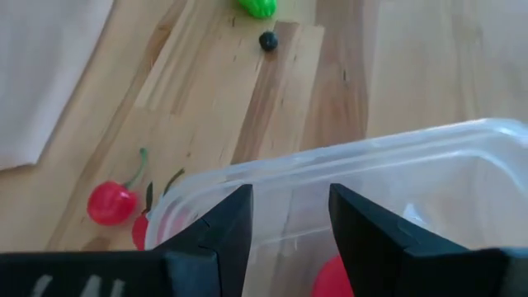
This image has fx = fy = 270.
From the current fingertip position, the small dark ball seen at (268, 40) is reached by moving 11 mm to the left, 62 mm up and 138 mm forward.
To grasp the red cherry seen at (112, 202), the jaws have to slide left.
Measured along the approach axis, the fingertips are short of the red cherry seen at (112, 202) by 39 mm.
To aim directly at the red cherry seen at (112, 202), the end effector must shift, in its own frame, down.
